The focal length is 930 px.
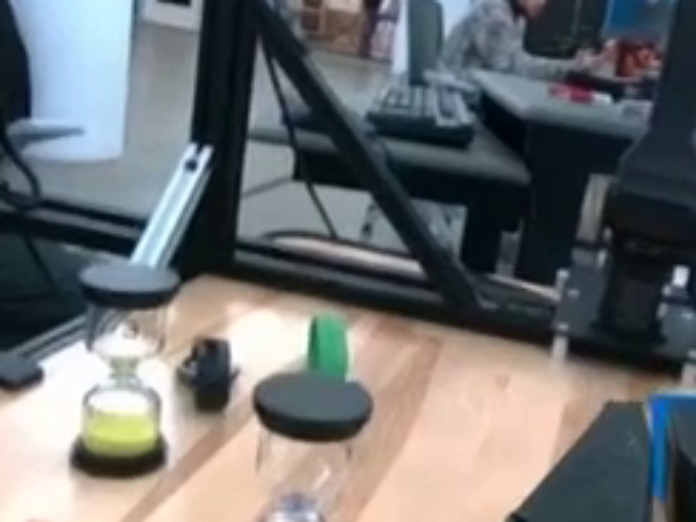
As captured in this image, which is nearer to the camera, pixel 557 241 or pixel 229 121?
pixel 229 121

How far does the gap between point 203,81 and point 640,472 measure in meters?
0.736

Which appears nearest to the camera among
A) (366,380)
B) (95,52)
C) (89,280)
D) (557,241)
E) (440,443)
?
(89,280)

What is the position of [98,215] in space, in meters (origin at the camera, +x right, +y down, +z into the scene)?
(-0.210, -0.039, 0.887)

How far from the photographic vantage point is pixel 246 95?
2.598 ft

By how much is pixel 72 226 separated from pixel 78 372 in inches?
10.48

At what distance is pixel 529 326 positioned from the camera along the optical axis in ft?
2.509

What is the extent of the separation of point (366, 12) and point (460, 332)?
12.425 ft

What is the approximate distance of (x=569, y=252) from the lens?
4.023 ft

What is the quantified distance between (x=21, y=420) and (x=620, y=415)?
49.8cm

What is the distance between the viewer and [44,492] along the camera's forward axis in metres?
0.480

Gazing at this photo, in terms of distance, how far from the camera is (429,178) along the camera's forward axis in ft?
4.030

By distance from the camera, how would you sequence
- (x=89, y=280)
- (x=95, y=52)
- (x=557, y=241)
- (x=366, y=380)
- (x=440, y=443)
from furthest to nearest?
(x=95, y=52) → (x=557, y=241) → (x=366, y=380) → (x=440, y=443) → (x=89, y=280)

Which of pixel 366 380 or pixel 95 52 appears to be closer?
pixel 366 380

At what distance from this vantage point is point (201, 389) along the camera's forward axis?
1.908 ft

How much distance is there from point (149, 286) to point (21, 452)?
0.373 ft

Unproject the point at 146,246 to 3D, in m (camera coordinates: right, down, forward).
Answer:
(-0.145, -0.010, 0.754)

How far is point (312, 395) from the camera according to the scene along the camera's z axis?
375 millimetres

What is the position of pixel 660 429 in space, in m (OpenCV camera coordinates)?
(0.180, 0.098, 0.513)

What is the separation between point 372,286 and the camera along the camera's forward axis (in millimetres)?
808

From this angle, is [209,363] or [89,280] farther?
[209,363]

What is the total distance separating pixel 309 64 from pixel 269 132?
0.303m

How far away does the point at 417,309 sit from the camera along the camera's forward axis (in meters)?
0.790
